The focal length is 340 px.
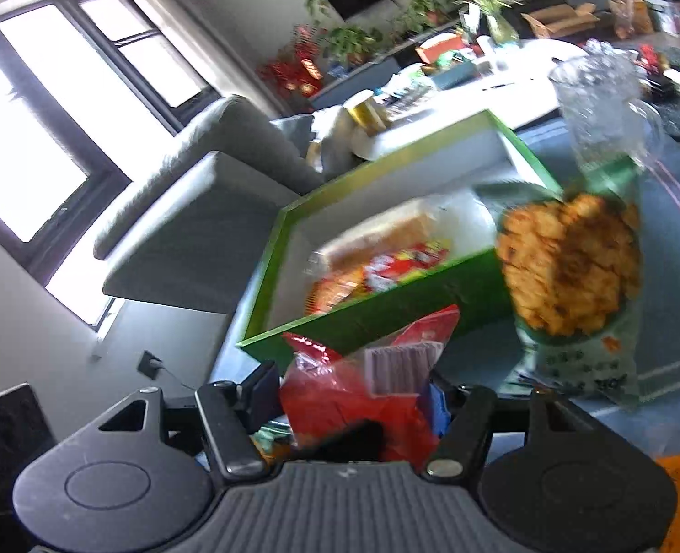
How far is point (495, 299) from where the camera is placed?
210 millimetres

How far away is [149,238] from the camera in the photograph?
600 millimetres

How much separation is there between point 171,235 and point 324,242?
348mm

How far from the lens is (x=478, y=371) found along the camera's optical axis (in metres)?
0.212

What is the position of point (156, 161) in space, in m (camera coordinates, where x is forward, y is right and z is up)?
(0.629, -0.395, 0.251)

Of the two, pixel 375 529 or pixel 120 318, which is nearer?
pixel 375 529

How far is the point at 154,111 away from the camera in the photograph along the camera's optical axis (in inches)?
62.12

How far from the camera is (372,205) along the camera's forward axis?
40.9 centimetres

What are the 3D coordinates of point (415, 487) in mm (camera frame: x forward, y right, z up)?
(50, 13, -36)

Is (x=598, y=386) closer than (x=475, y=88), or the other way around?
(x=598, y=386)

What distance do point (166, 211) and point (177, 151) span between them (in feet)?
0.431

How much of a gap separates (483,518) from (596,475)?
0.026m

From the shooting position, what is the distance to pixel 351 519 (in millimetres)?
42

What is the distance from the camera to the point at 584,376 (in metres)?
0.138

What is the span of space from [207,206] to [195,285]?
0.340 metres

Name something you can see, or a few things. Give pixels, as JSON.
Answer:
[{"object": "clear glass jug", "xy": [602, 107]}]

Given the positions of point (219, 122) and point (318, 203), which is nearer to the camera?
point (318, 203)

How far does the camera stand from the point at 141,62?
61.41 inches
